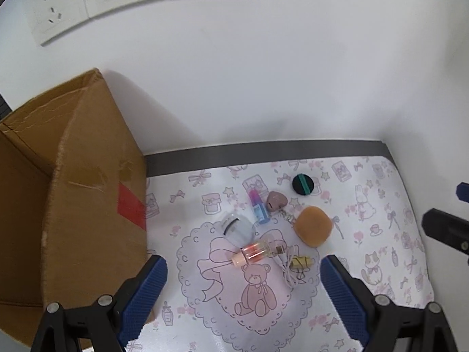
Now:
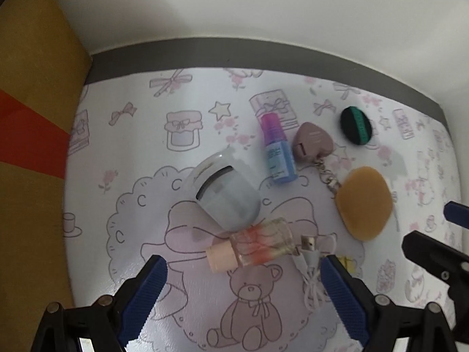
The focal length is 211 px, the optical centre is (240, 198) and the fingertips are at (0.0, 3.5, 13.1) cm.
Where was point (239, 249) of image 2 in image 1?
[246, 256]
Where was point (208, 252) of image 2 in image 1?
[233, 260]
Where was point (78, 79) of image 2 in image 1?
[143, 173]
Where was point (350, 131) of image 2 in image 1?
[298, 189]
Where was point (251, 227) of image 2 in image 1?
[250, 245]
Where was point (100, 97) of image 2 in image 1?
[160, 186]
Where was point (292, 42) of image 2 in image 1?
[263, 140]
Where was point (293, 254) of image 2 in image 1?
[272, 256]
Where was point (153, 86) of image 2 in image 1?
[191, 180]
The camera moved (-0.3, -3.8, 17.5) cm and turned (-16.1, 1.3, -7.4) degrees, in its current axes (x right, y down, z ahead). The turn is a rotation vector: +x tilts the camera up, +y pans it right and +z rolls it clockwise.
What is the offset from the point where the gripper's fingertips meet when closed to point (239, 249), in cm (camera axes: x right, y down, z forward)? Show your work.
Same point in image 1: (246, 256)
Lens distortion: small
With the camera's turn undone = (246, 256) rotated by (16.1, -1.3, 7.4) degrees = (238, 195)
Shift in y = 195 - 249 = -54 px
Pixels from centre = 195 - 198 = -3 px
Depth = (focal length · move down - pixels from centre · move ahead) / shift = (211 · (-3.8) - (-3) · 17.5) / (-54) = (-801.8 - (-52.5)) / (-54) = -749.3 / (-54) = 13.9 cm
Right of the camera = (x - centre x) · depth / focal length = (239 - 240) · 13.9 / 211 = -0.1 cm
Down from the camera = (y - centre y) · depth / focal length = (249 - 198) · 13.9 / 211 = 3.4 cm
From the fingertips = (right, down, depth) - fingertips = (-0.1, 3.4, 13.9) - (0.0, 3.5, 13.1) = (-0.1, -0.1, 0.8) cm
Between the fingers? maybe
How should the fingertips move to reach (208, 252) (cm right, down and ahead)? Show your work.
Same point in image 1: (233, 260)
Lens distortion: small
With the camera's turn undone = (233, 260) rotated by (16.1, -1.3, 7.4) degrees = (225, 198)
Shift in y = 198 - 252 = -54 px
Pixels from centre = 198 - 198 = 0 px
Depth = (focal length · move down - pixels from centre · move ahead) / shift = (211 · (-3.8) - 0 · 17.5) / (-54) = (-801.8 - 0) / (-54) = -801.8 / (-54) = 14.8 cm
Right of the camera ≈ -2.3 cm
Down from the camera ≈ 4.0 cm
From the fingertips = (right, down, depth) - fingertips = (-2.3, 4.0, 14.8) - (0.0, 3.5, 13.1) = (-2.3, 0.5, 1.7) cm
Between the fingers? no
